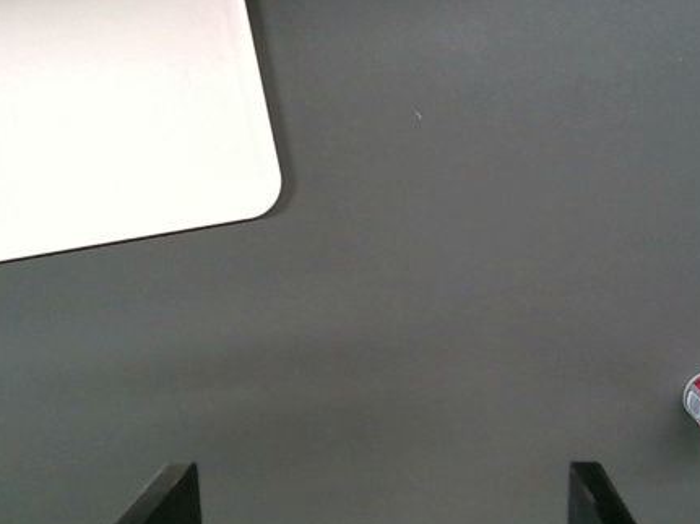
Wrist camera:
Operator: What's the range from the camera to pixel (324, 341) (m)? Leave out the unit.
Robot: 0.594
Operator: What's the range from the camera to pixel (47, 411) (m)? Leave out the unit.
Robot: 0.638
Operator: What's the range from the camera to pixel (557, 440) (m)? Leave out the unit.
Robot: 0.587
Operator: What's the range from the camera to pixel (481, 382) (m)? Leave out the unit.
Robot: 0.584
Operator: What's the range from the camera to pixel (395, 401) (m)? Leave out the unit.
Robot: 0.597
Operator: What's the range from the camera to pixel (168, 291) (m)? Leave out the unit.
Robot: 0.602
